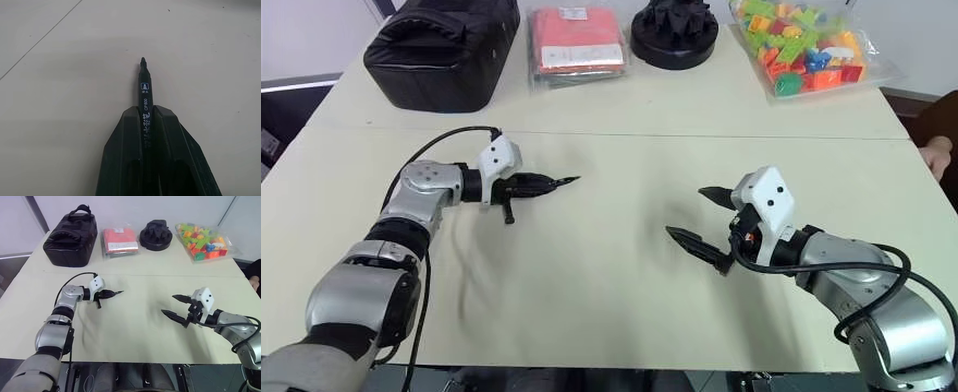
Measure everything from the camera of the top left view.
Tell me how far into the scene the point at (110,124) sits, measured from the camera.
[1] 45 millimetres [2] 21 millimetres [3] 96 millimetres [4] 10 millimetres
[3] 96 millimetres

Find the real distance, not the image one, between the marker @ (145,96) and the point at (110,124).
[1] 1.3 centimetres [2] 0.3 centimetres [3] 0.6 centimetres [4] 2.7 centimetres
[4] 2.7 centimetres

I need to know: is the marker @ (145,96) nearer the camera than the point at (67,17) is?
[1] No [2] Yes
[2] Yes

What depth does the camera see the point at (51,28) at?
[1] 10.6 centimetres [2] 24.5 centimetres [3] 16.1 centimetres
[3] 16.1 centimetres

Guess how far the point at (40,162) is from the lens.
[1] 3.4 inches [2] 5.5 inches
[1] 3.4 inches

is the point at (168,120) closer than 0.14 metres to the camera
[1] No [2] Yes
[2] Yes

